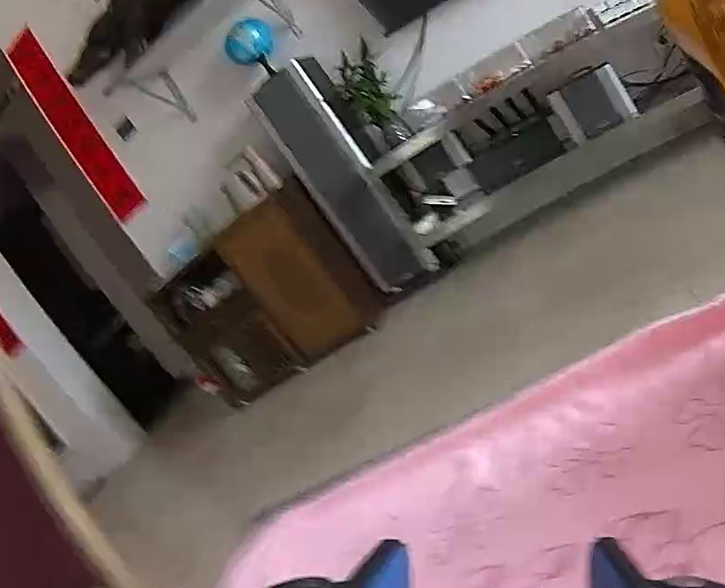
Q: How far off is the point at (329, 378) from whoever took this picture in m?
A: 2.33
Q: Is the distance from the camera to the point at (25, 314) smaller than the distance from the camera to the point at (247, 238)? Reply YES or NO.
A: NO
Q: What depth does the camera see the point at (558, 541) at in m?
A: 0.37
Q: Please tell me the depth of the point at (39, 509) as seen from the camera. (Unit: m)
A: 0.60
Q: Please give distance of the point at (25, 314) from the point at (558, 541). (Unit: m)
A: 3.58
